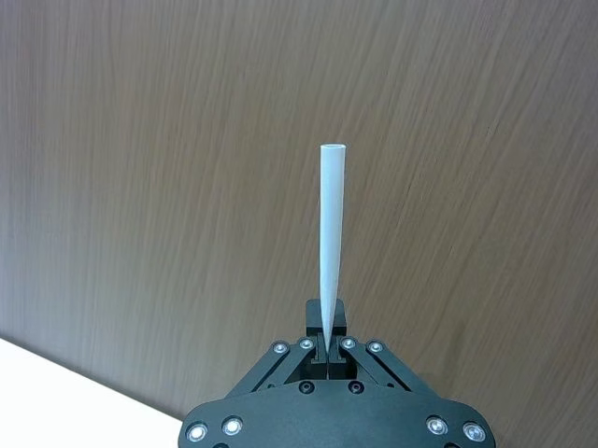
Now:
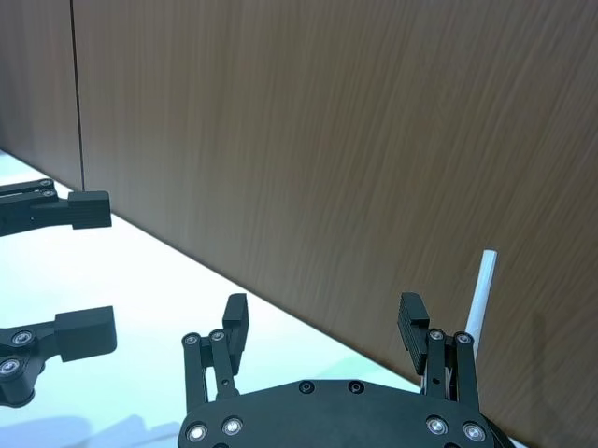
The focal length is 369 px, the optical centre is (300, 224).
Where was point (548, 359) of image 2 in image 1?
hidden
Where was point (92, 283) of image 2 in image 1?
out of view
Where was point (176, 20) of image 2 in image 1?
out of view
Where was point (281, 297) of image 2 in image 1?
[123, 379]
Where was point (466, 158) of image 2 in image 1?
[295, 229]
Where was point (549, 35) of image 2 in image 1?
[354, 117]
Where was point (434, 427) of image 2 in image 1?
on the gripper
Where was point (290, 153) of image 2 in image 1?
[116, 221]
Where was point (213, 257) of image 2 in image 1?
[38, 338]
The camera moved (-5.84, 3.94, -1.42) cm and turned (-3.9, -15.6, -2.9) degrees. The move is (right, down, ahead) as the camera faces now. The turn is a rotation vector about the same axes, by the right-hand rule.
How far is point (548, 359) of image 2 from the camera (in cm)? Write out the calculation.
Same point in image 1: hidden, so can't triangulate
Depth by eye ≈ 30.8 cm
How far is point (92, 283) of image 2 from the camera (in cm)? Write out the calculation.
Same point in image 1: out of view, so can't triangulate
Depth by eye ≈ 41.7 cm
